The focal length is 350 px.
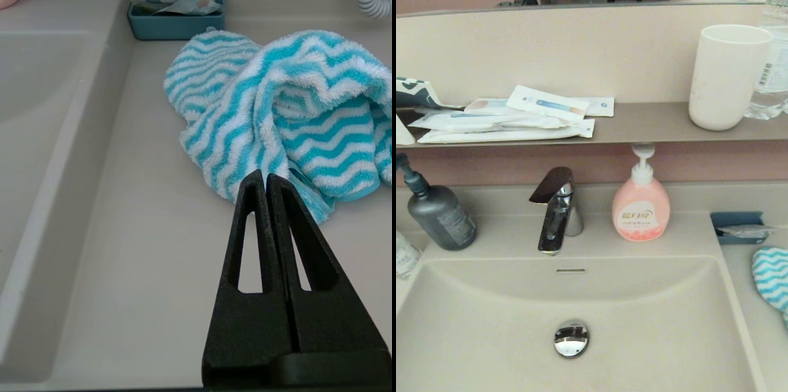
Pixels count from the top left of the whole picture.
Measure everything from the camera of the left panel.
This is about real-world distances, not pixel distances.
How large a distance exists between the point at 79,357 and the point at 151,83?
10.89 inches

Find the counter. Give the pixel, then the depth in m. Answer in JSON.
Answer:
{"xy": [164, 245], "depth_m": 0.303}

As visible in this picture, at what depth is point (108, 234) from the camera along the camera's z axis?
1.032 ft

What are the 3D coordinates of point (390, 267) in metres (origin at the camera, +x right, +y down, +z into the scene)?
(0.157, 0.058, 0.264)

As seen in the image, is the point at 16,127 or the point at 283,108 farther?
the point at 16,127

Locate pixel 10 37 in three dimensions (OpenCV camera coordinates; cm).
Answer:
(-18.9, -16.4, 39.0)

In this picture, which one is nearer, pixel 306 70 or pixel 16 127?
pixel 306 70

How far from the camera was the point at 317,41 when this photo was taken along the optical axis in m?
0.25

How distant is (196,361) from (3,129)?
1.213 feet

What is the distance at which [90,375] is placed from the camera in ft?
0.85

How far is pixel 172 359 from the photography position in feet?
0.84

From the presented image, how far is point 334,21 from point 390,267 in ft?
0.99

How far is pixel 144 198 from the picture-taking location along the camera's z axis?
1.078ft

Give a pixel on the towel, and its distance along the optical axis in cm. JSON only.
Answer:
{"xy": [306, 108], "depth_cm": 26.1}

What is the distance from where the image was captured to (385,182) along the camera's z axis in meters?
0.30

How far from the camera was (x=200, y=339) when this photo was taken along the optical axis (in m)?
0.26

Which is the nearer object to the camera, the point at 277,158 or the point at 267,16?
the point at 277,158

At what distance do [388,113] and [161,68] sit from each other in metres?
0.25

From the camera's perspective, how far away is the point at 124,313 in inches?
10.98
